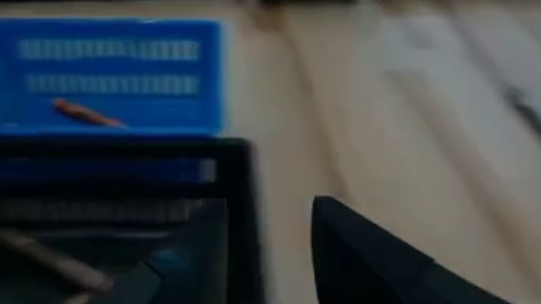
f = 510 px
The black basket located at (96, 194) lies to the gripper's left.
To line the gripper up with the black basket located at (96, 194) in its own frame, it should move 7.1 cm left and 6.3 cm down.
